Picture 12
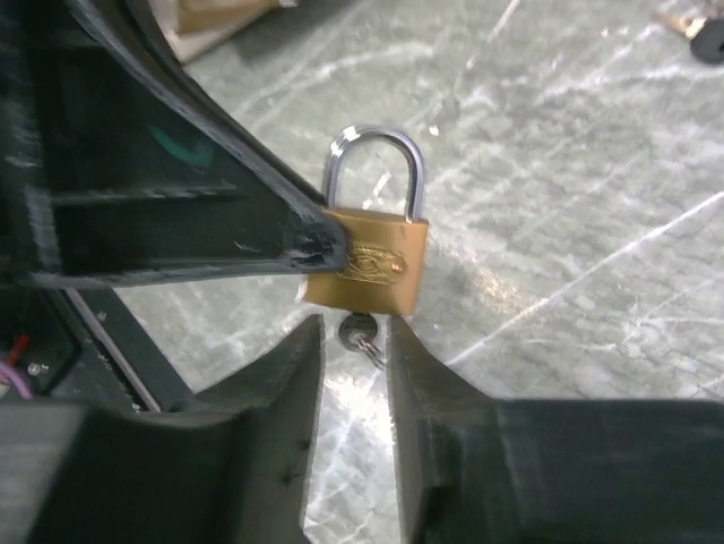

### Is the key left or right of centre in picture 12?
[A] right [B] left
A

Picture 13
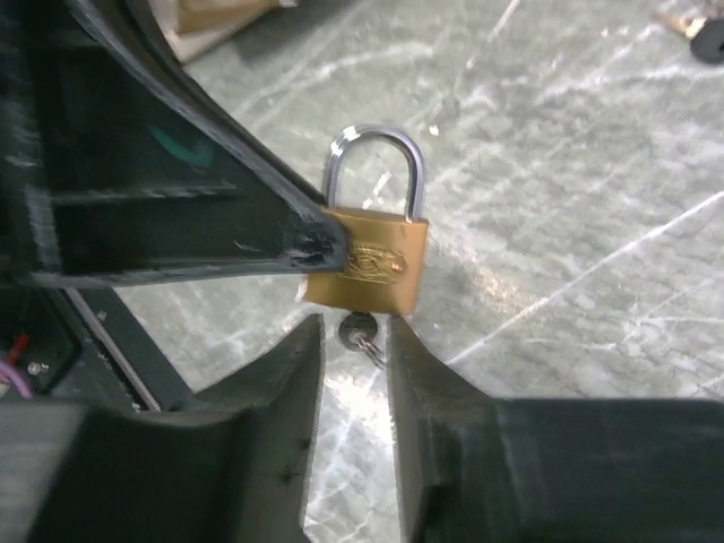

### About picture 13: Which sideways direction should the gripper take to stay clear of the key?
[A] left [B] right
A

